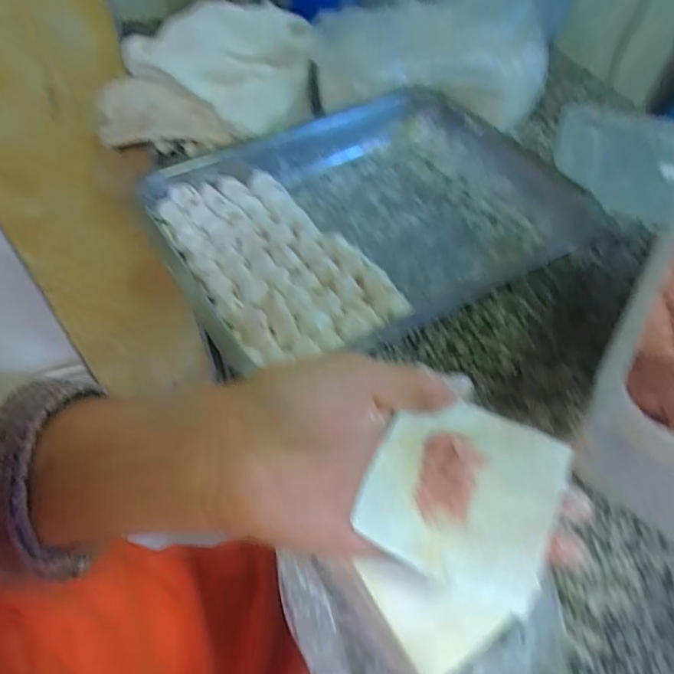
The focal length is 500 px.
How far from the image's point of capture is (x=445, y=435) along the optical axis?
22.4 centimetres

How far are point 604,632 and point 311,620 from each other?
16.5cm

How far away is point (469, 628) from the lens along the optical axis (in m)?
0.242

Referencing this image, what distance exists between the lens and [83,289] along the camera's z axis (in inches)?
34.63

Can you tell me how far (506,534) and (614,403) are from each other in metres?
0.114

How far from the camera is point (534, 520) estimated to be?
8.18 inches

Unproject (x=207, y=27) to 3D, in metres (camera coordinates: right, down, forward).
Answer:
(-0.132, -0.317, 0.517)

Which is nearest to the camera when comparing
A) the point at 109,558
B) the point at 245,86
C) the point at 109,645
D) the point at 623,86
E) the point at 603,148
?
the point at 109,645

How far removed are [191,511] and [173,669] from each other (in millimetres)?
327

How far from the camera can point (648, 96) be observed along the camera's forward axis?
121.7cm

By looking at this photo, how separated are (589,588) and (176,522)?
24.1cm

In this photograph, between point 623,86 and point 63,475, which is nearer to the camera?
point 63,475

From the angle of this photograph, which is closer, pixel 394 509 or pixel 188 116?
pixel 394 509

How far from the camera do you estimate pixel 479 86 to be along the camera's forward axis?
0.548m

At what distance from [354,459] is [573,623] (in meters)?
0.181

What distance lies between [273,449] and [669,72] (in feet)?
4.681

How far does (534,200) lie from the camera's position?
1.563ft

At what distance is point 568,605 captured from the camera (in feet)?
0.944

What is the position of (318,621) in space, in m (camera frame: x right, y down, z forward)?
(-0.010, 0.145, 0.258)

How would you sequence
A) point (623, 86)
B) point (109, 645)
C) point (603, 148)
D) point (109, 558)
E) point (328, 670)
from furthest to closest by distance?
point (623, 86), point (603, 148), point (109, 558), point (109, 645), point (328, 670)

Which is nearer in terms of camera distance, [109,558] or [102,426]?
[102,426]

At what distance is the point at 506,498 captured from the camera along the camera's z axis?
8.48 inches

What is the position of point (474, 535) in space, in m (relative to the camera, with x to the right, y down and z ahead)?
(0.057, 0.083, 0.211)
